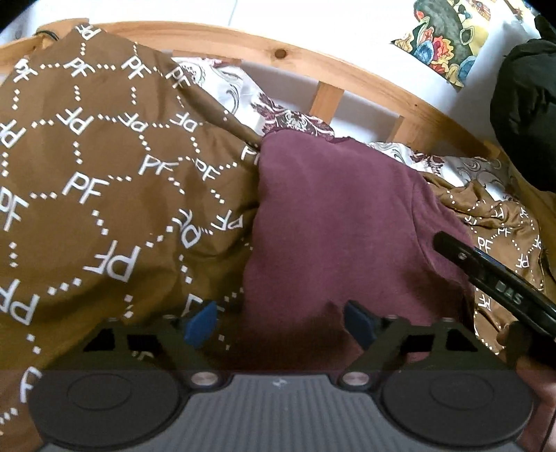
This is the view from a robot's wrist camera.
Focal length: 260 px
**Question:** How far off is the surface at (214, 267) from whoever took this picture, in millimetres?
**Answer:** 214 millimetres.

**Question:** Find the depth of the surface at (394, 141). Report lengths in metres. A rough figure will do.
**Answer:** 0.48 metres.

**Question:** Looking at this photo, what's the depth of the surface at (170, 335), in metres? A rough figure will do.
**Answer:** 0.08 metres.

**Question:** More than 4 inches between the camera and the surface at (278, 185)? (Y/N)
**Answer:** Y.

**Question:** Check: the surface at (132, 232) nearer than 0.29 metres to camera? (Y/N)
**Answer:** Y.

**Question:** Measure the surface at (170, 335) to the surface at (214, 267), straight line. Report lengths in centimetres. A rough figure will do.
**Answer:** 13 centimetres.

